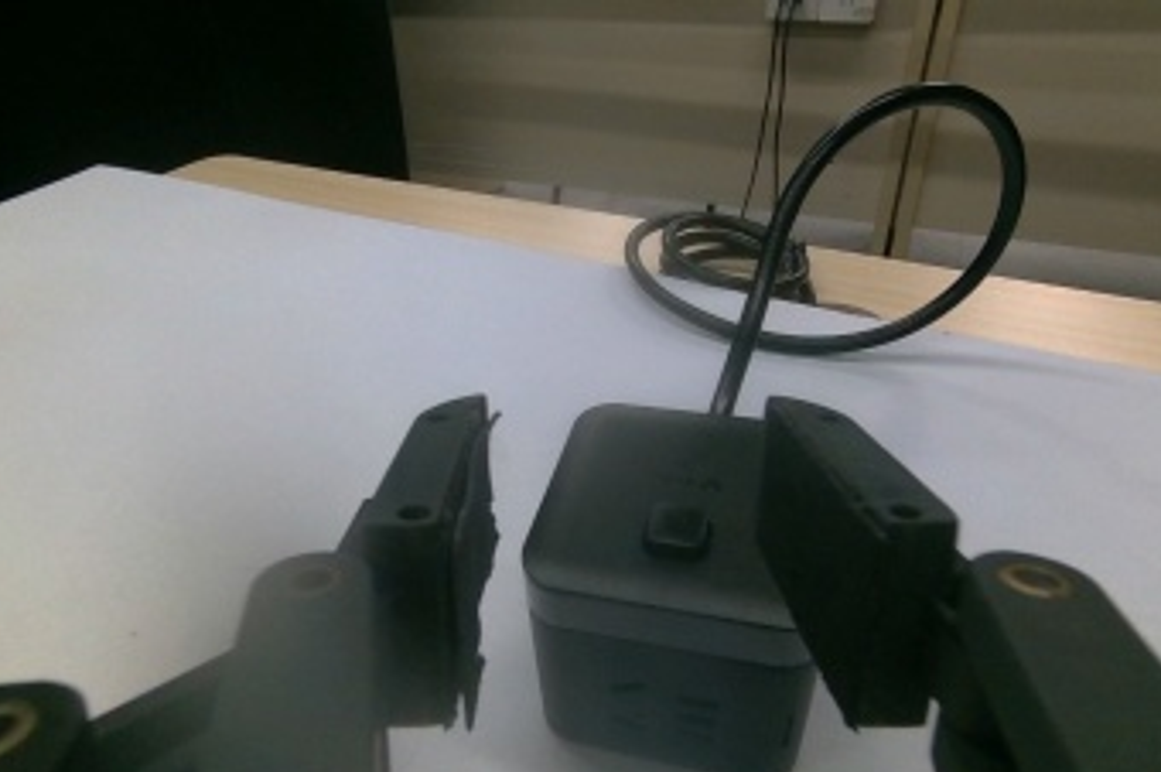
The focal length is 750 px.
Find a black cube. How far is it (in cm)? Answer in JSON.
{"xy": [667, 589], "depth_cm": 13.9}
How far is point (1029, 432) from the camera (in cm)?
25.3
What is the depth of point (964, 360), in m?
0.287
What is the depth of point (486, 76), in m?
1.537
